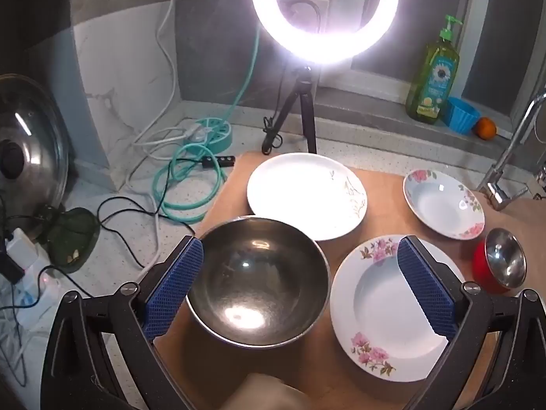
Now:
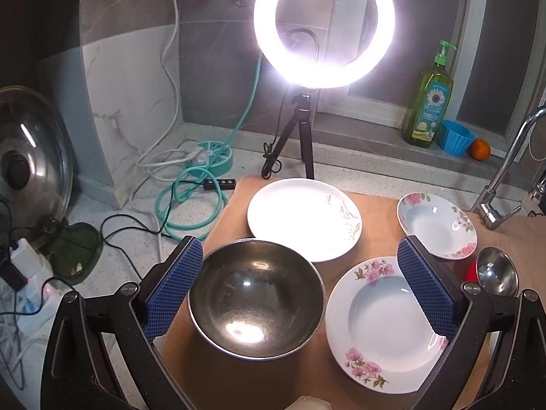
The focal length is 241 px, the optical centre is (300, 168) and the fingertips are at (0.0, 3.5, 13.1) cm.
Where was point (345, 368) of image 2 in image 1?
[351, 355]
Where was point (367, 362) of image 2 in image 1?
[374, 348]
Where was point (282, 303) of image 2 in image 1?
[284, 285]
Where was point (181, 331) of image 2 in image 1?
[178, 319]
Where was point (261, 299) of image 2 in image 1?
[262, 281]
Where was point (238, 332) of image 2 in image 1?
[237, 318]
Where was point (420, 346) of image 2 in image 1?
[427, 331]
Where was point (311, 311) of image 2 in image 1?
[315, 292]
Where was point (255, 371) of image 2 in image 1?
[257, 359]
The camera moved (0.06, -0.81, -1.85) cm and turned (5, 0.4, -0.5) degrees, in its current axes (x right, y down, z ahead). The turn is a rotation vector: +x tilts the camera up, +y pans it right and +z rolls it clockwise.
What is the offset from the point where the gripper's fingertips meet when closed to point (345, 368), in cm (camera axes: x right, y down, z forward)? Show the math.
Same point in image 1: (351, 355)
Lens distortion: too large to triangulate
Depth by eye: about 18.8 cm
Right of the camera: about 4.8 cm
Down from the camera: about 21.4 cm
Offset = (right, down, depth) - fingertips = (4.8, 21.4, 18.8) - (0.0, 3.5, 13.1) = (4.8, 17.9, 5.7) cm
Between the fingers? no
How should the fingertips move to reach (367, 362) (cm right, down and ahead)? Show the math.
Same point in image 1: (374, 348)
Lens distortion: too large to triangulate
Depth by eye: about 19.9 cm
Right of the camera: about 7.6 cm
Down from the camera: about 21.9 cm
Offset = (right, down, depth) - fingertips = (7.6, 21.9, 19.9) - (0.0, 3.5, 13.1) = (7.6, 18.4, 6.8) cm
Between the fingers? no
